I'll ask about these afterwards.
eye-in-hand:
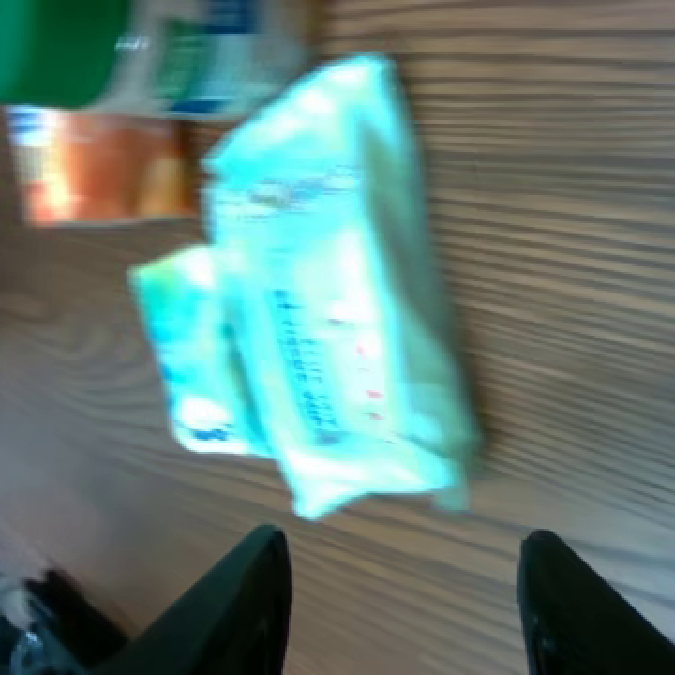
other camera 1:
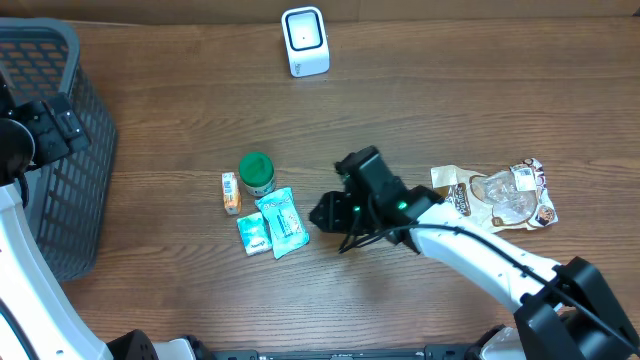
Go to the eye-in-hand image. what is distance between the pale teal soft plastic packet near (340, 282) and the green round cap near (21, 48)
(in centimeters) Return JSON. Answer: {"value_cm": 8.8}
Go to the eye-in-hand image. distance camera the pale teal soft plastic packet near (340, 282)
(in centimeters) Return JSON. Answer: {"value_cm": 16.7}
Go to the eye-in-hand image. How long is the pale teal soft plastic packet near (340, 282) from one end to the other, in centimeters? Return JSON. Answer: {"value_cm": 12.0}
